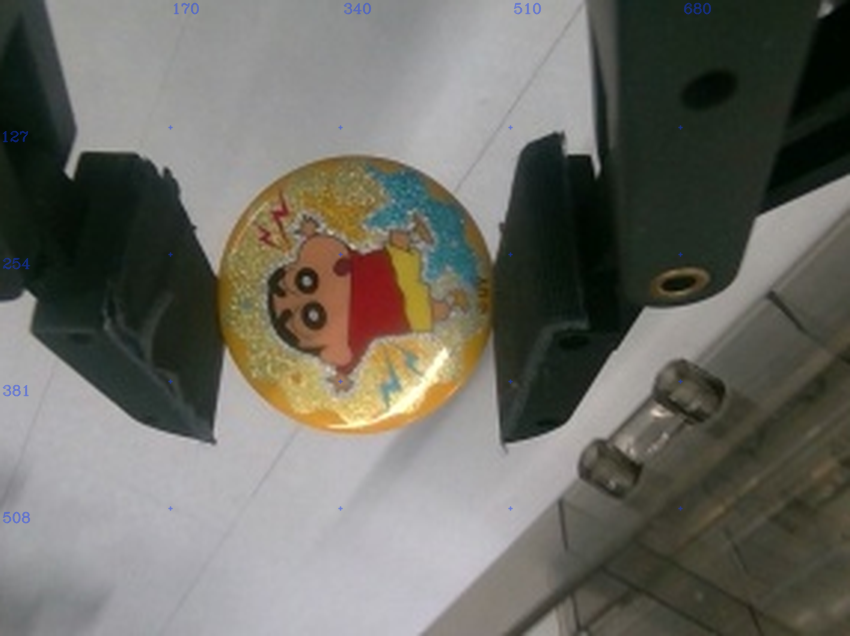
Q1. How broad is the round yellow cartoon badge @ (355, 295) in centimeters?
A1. 3.8 cm

